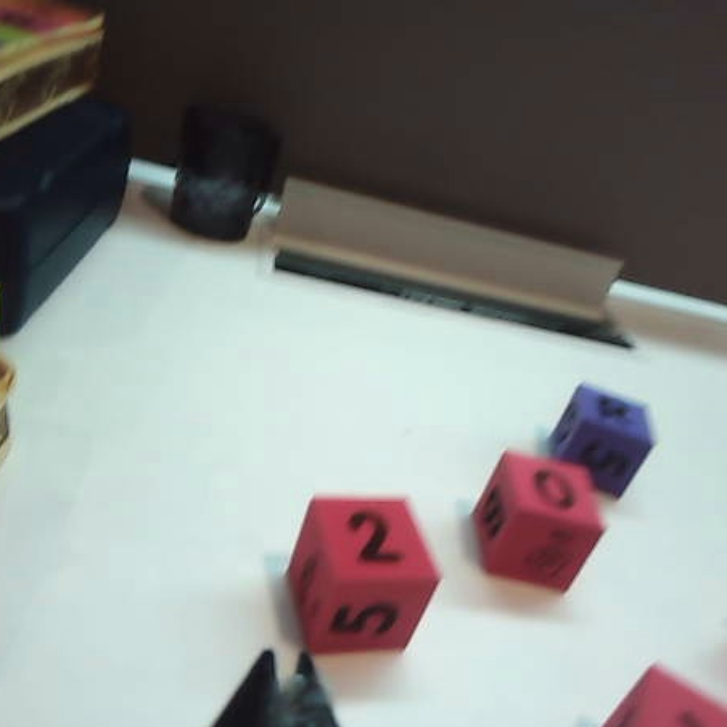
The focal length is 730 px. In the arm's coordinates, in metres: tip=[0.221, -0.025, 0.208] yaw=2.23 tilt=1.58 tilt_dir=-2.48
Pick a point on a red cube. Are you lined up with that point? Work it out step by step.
Red cube: at (362, 573)
Going straight down, the gripper lands: below the picture
Offset right in the picture ~ 0.044 m
Offset up in the picture ~ 0.172 m
Picture right, in the arm's axes = (cos(yaw), sin(yaw)) = (cos(2.23), sin(2.23)) = (-0.612, 0.790)
Picture up, in the arm's axes = (-sin(yaw), cos(yaw)) = (-0.790, -0.612)
Move = offset right * picture right + offset up * picture up = 0.044 * (-0.612, 0.790) + 0.172 * (-0.790, -0.612) = (-0.163, -0.071) m
New position = tip + move = (0.221, -0.025) + (-0.163, -0.071) = (0.058, -0.096) m
Distance to move = sqrt((-0.163)**2 + (-0.071)**2) = 0.178 m
Lined up (within 0.02 m)? 0.178 >= 0.02, so no
